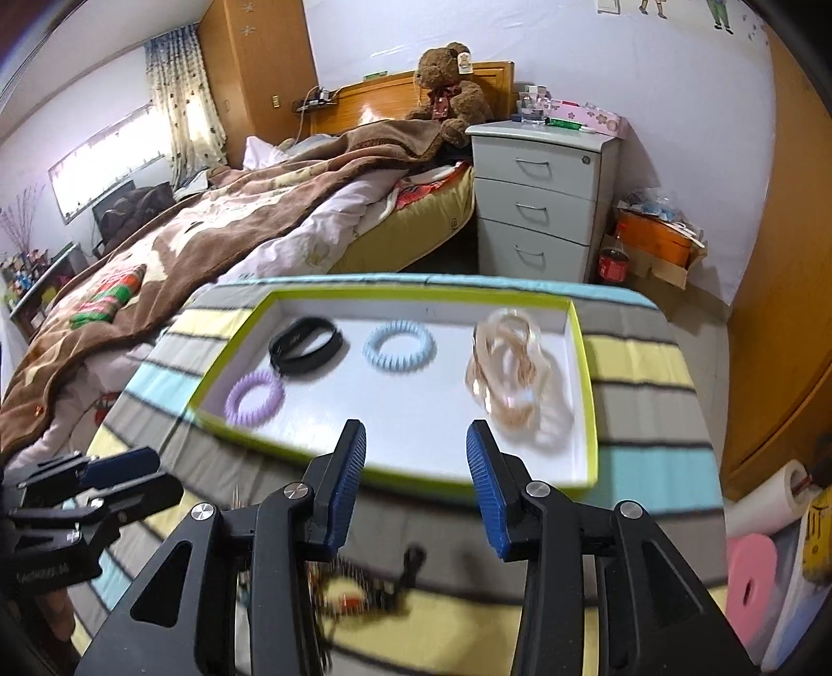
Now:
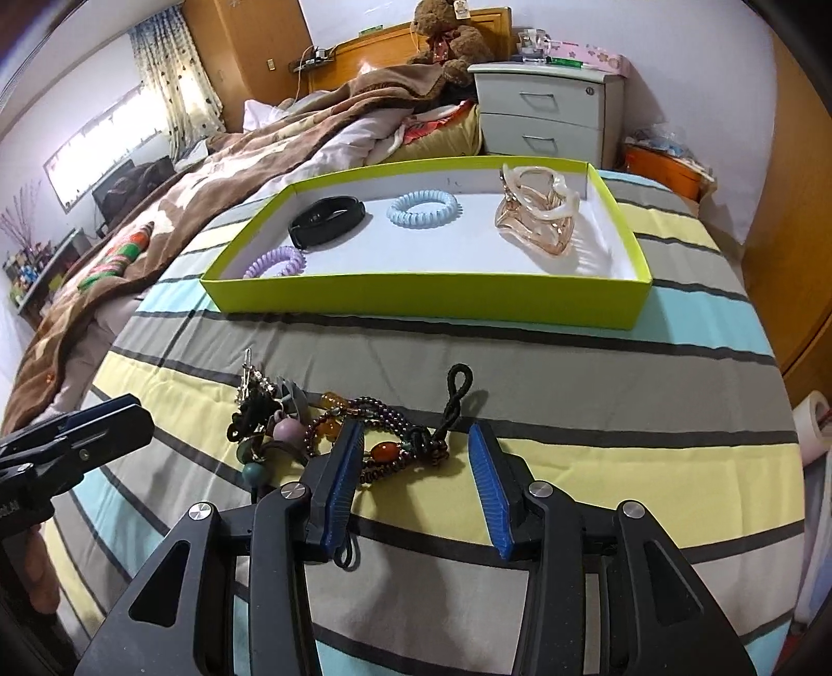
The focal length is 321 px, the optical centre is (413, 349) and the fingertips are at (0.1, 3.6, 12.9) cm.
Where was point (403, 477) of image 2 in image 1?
[367, 617]
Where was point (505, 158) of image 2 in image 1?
[484, 290]
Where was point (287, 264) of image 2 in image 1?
[266, 397]
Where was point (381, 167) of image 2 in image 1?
[364, 285]
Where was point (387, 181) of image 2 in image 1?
[368, 303]
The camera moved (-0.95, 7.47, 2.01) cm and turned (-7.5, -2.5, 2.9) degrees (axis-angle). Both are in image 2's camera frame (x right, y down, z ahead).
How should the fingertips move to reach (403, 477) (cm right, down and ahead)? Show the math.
Match in image 1: (367, 617)
Lens distortion: too large to triangulate
Depth by eye ≈ 12.2 cm
Right of the camera ≈ -0.4 cm
Down from the camera ≈ 5.2 cm
Offset = (right, down, depth) - fingertips = (-0.4, 5.2, 12.2) - (0.1, 3.6, 12.9) = (-0.5, 1.6, -0.7) cm
Between the fingers? maybe
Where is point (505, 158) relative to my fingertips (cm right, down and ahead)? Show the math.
Match in image 1: (484, 290)
Lens distortion: too large to triangulate
Depth by eye ≈ 21.9 cm
Right of the camera ≈ 7.4 cm
Down from the camera ≈ -15.4 cm
Offset = (right, down, depth) - fingertips = (7.4, -15.4, 21.9) - (0.1, 3.6, 12.9) = (7.3, -19.0, 9.0) cm
Between the fingers? no
